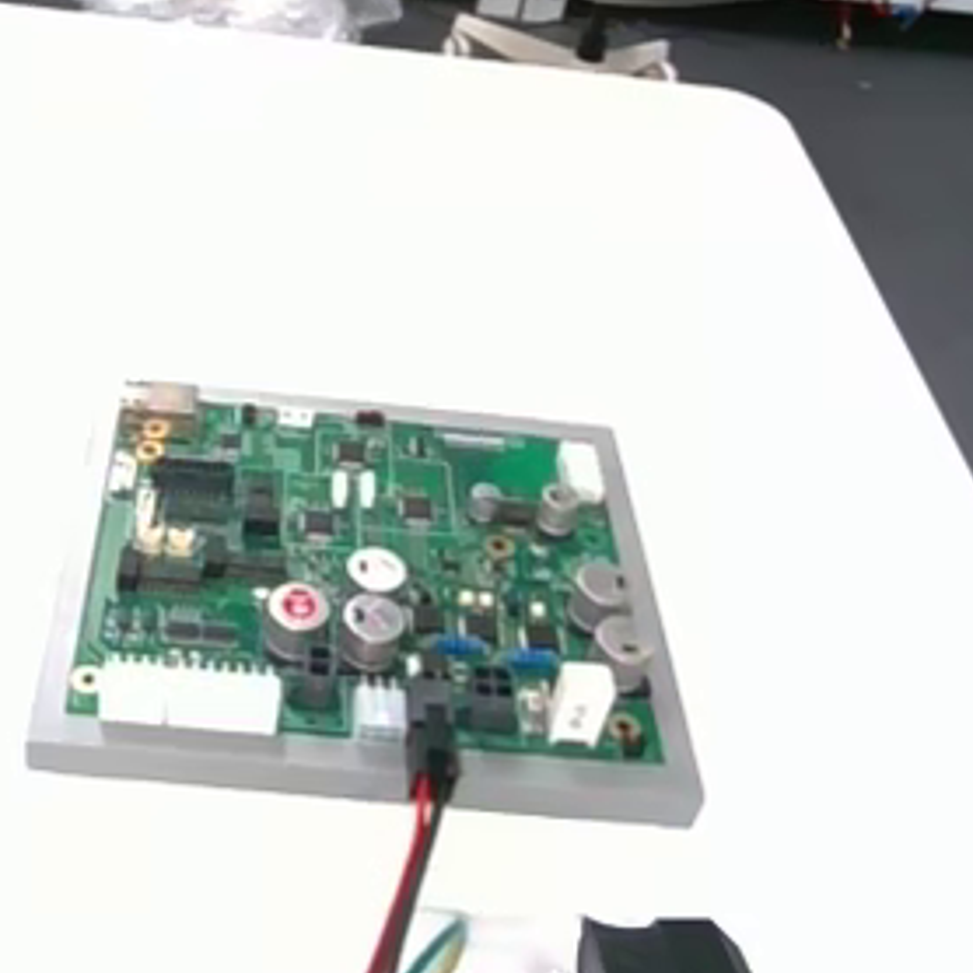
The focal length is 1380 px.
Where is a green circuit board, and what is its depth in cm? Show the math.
Position in the image: (484, 568)
Edge pixels: (91, 548), (631, 600)
Apparent size = √((631 − 91)² + (600 − 548)²) = 542 px
True size ≈ 17.2 cm
Distance from the camera = focal length × true size ÷ apparent size = 1380 × 17.2 ÷ 542 = 43.8 cm
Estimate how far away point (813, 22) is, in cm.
300.1
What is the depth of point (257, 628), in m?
0.427
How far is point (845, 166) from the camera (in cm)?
249.9
